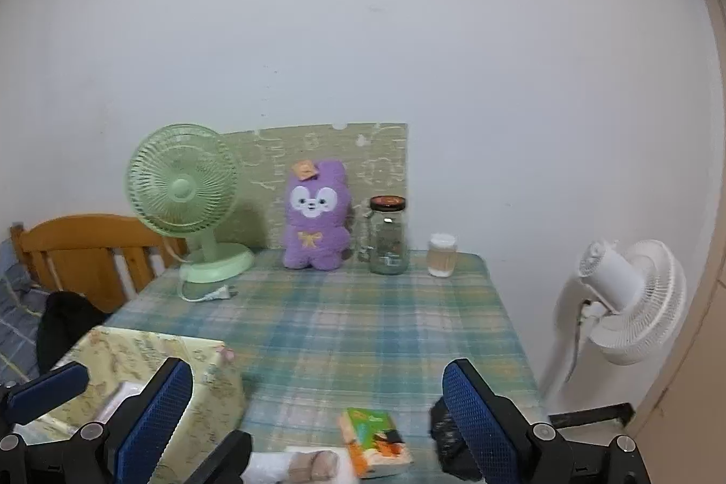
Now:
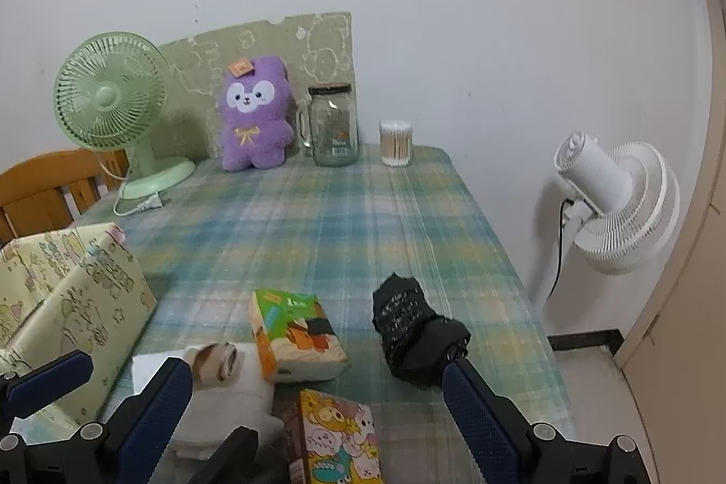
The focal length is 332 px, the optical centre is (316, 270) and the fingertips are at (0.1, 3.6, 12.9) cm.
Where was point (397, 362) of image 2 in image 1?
[447, 462]
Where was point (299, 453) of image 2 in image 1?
out of view
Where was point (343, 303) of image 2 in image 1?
[405, 415]
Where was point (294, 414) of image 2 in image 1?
out of view
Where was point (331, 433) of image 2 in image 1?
out of view
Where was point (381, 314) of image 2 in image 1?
[436, 427]
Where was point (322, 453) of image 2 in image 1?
out of view
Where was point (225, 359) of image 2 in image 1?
[330, 463]
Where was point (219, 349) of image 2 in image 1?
[324, 455]
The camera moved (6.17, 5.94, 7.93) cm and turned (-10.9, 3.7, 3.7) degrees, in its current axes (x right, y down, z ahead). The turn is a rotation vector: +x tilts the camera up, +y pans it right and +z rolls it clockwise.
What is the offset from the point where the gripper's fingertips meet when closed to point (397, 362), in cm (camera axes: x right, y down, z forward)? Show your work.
Same point in image 1: (447, 462)
Lens distortion: too large to triangulate
Depth ~ 21.4 cm
Right of the camera ~ 5.5 cm
Down from the camera ~ 6.2 cm
Offset = (right, down, depth) - fingertips = (5.5, 6.2, 21.4) - (0.1, 3.6, 12.9) = (5.4, 2.6, 8.5) cm
Would the fingertips close on that exact spot? no
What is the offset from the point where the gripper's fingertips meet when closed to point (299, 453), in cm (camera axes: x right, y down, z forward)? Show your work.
Same point in image 1: out of view, so can't triangulate
Depth ~ 14.3 cm
Right of the camera ~ -0.8 cm
Down from the camera ~ 8.8 cm
Offset = (right, down, depth) - fingertips = (-0.8, 8.8, 14.3) - (0.1, 3.6, 12.9) = (-0.9, 5.2, 1.4) cm
Would the fingertips close on that exact spot? no
